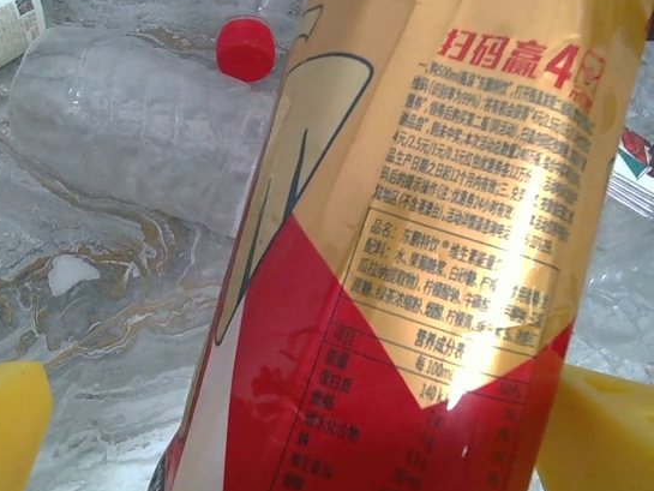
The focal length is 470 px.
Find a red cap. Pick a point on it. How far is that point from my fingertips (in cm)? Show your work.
Where the fingertips would meet: pixel (282, 389), depth ≈ 9.3 cm
Red cap: pixel (246, 49), depth ≈ 24.4 cm
Ahead = object depth − fingertip depth = 24.4 − 9.3 = 15.1 cm
Right of the fingertips ≈ -1.6 cm
Down from the fingertips ≈ -11.9 cm
Straight-line distance = √(ahead² + right² + down²) = √(15.1² + (-1.6)² + (-11.9)²) = 19.3 cm
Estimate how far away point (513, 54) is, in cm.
7.0
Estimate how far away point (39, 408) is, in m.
0.09
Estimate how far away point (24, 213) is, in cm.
22.0
